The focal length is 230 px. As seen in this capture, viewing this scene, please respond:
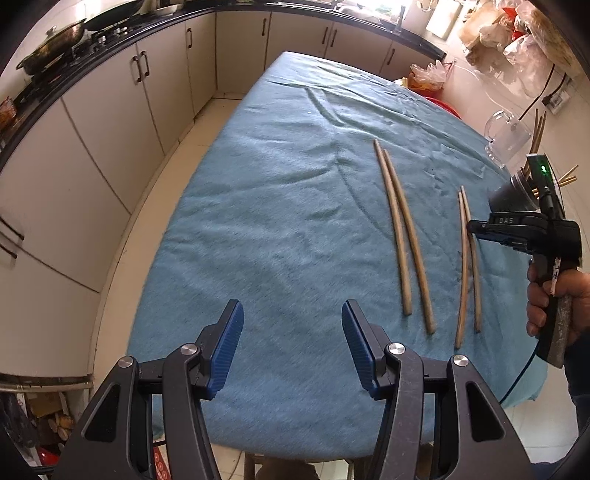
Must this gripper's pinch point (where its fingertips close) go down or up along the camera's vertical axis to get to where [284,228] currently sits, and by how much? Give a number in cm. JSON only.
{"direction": "up", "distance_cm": 5.1}

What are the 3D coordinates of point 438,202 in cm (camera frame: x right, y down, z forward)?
(20.1, -5.9, 26.3)

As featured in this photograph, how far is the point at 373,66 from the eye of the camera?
1026 millimetres

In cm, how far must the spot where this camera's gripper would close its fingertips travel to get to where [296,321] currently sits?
4.6

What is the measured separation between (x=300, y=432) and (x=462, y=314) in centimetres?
20.5

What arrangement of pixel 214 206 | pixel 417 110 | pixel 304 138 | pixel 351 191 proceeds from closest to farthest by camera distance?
pixel 214 206, pixel 351 191, pixel 304 138, pixel 417 110

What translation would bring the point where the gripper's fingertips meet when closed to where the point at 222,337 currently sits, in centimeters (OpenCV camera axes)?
(-2.9, 0.3, -4.5)

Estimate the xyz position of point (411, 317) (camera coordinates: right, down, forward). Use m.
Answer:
(0.112, 0.068, 0.187)

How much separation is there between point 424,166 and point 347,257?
22.1 centimetres

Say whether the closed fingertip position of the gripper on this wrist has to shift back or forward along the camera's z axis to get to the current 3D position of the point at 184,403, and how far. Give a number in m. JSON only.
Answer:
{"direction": "back", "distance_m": 0.081}

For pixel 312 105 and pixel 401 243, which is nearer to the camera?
pixel 401 243

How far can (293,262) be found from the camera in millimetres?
190

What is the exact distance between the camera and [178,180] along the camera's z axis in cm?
106.1

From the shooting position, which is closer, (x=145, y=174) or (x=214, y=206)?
(x=214, y=206)

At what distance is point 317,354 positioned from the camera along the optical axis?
0.162m

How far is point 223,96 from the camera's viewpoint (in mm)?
1403

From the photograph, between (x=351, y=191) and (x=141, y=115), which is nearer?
(x=351, y=191)

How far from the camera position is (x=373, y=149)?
0.917 ft

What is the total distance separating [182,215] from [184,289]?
0.226ft

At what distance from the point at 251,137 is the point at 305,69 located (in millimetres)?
278

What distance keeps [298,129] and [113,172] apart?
2.732ft

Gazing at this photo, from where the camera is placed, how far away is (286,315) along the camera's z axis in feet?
0.560

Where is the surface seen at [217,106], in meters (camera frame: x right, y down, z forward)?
(-0.553, -1.016, 1.368)

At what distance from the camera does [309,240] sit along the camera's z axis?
202 millimetres

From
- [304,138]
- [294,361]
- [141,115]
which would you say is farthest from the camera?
[141,115]

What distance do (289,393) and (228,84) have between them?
1.803m

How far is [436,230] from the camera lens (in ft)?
0.791
